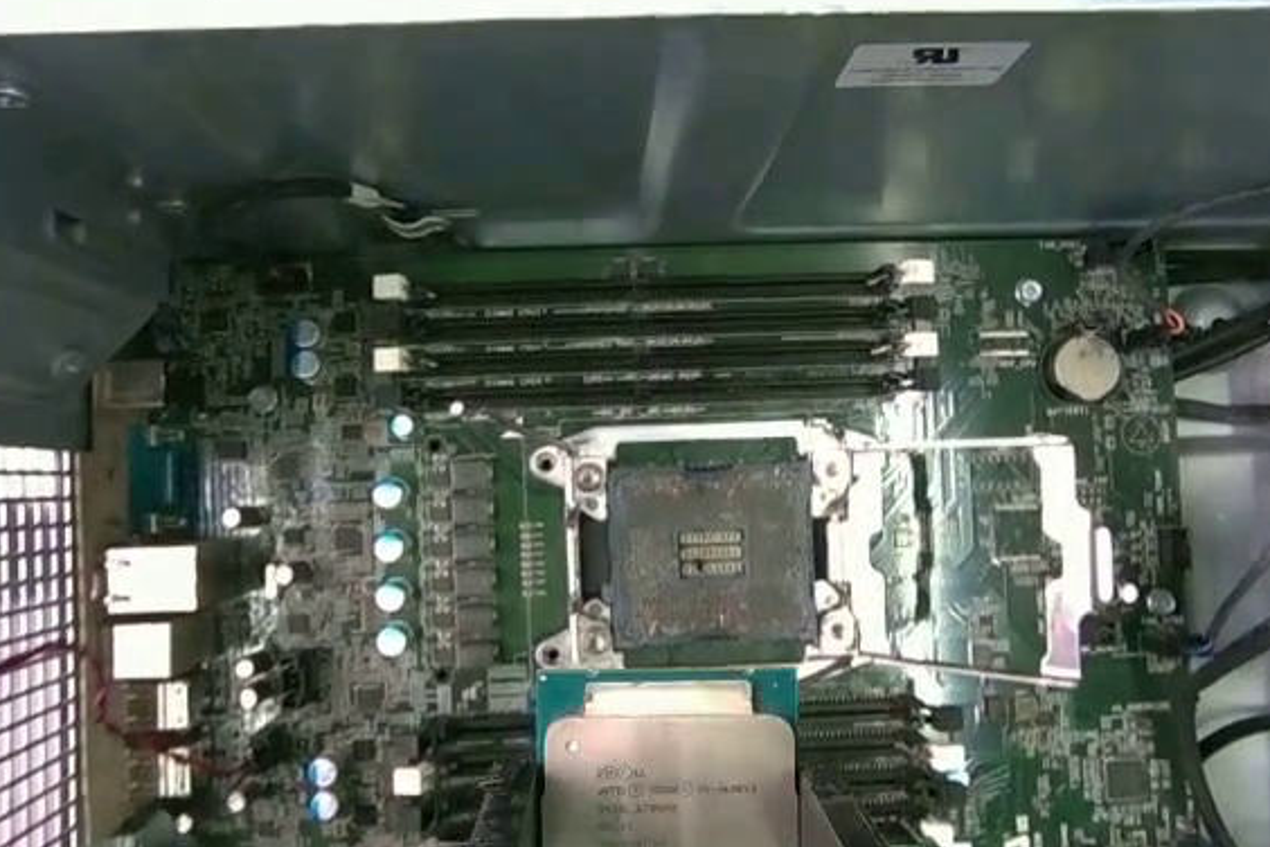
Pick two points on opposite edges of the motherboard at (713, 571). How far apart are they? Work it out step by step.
Physical span ≈ 27.5 cm
Edge pixels: (249, 576), (1183, 567)
Apparent span = sqrt((1183 - 249)^2 + (576 - 567)^2) = 934 px
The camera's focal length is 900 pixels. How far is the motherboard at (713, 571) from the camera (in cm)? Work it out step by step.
Distance = focal length * physical span / apparent span = 900 * 27.5 / 934 = 26.5 cm
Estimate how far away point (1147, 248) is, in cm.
26.5
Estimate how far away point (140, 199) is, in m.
0.197
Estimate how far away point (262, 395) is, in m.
0.258
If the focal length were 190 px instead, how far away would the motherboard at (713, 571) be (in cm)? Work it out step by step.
Distance = focal length * physical span / apparent span = 190 * 27.5 / 934 = 5.6 cm
